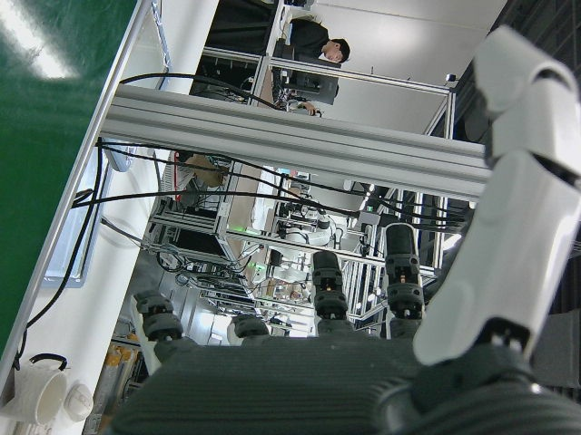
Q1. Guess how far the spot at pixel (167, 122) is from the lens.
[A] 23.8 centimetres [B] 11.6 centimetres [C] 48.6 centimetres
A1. [C] 48.6 centimetres

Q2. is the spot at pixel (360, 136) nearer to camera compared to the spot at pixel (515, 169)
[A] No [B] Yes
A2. [A] No

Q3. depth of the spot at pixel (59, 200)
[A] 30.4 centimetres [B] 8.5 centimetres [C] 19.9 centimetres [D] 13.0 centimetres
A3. [A] 30.4 centimetres

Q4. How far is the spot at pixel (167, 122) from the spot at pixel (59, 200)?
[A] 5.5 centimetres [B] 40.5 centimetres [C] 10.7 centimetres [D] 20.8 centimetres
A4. [D] 20.8 centimetres

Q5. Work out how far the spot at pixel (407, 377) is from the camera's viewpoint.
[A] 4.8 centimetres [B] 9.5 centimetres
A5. [B] 9.5 centimetres

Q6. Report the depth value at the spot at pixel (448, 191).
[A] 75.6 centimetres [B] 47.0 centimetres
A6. [B] 47.0 centimetres

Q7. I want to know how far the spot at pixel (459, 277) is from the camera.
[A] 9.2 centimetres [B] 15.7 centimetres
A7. [A] 9.2 centimetres

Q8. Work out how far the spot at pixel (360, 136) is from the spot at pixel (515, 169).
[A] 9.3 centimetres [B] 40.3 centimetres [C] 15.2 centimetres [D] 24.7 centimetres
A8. [B] 40.3 centimetres

